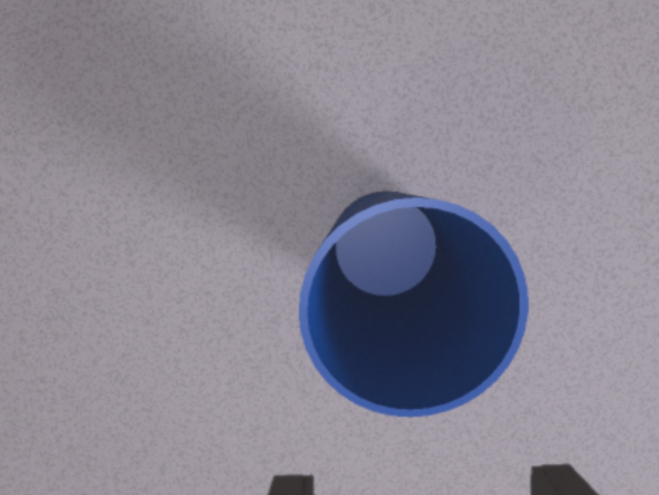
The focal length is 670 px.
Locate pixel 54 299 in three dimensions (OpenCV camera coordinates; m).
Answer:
(-0.142, 0.027, 0.344)

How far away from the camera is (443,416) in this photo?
0.359 meters

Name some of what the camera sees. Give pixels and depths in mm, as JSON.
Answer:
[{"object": "cup", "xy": [413, 305], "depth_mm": 321}]

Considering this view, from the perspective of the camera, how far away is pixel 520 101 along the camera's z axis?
32.5 cm

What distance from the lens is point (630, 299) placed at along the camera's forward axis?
1.136ft

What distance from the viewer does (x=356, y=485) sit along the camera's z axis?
368 mm

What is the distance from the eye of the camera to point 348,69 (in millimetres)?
321

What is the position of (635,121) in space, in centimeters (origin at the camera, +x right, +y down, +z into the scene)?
(14.7, -6.0, 32.7)

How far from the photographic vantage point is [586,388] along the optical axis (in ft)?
1.170

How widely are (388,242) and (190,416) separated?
14.2cm

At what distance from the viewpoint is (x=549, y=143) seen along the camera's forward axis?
1.080ft

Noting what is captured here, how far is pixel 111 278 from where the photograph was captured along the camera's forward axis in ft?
1.120
